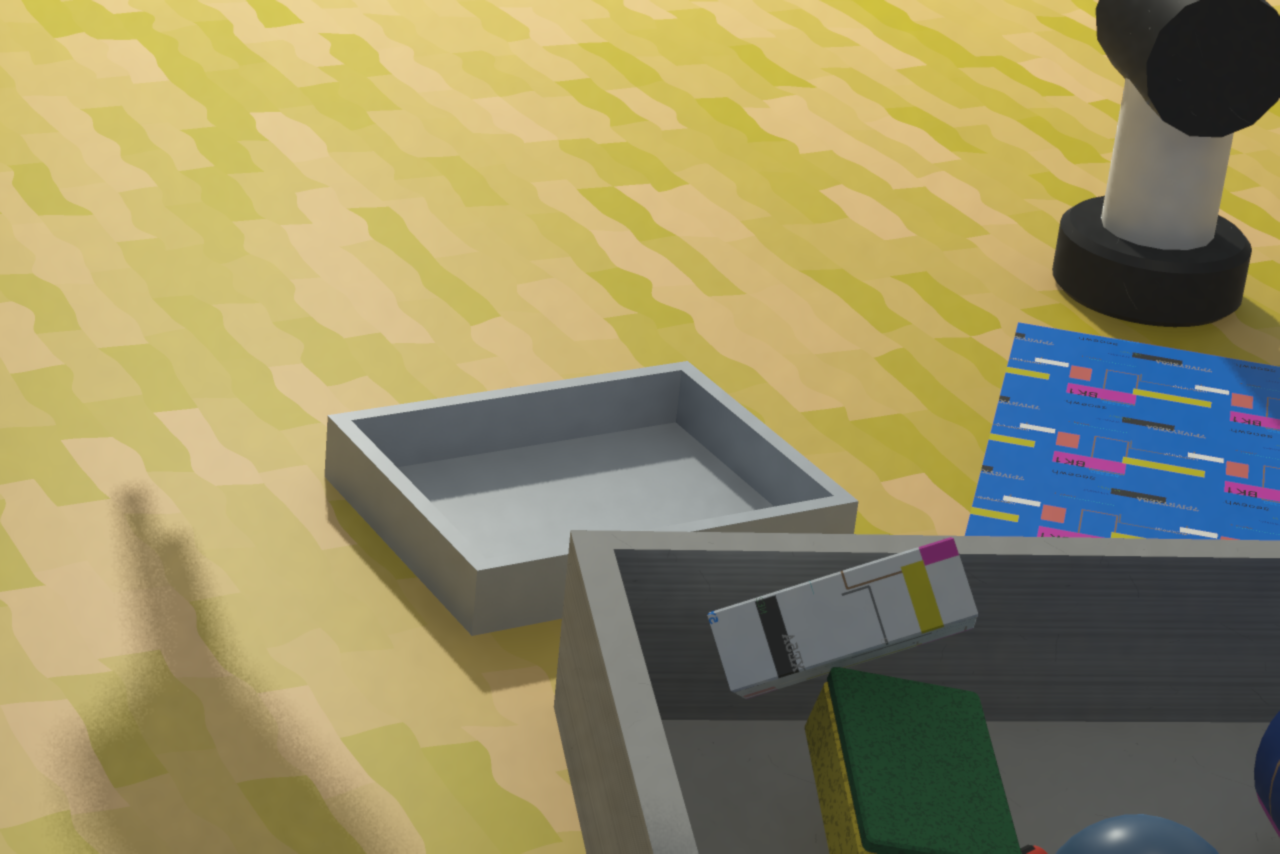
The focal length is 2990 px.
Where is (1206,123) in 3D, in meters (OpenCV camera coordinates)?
(0.275, -0.148, 1.454)

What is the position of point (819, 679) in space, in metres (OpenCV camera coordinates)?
(0.067, 0.094, 1.111)

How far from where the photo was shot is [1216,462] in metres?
1.315

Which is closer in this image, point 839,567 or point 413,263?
point 839,567

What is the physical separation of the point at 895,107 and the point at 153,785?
0.837 meters

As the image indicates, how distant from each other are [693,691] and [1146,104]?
502 millimetres

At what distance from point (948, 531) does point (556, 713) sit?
0.240 meters

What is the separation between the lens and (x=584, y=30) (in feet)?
5.988

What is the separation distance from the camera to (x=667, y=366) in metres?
1.328

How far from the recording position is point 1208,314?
149.5 cm

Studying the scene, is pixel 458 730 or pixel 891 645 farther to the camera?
pixel 458 730

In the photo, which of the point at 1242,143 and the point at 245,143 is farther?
the point at 1242,143

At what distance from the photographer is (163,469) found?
49.51 inches

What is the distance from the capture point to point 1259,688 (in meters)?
1.142

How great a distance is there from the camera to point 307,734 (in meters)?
1.083

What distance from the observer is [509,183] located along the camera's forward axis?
1587 millimetres

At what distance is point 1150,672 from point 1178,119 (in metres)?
0.406
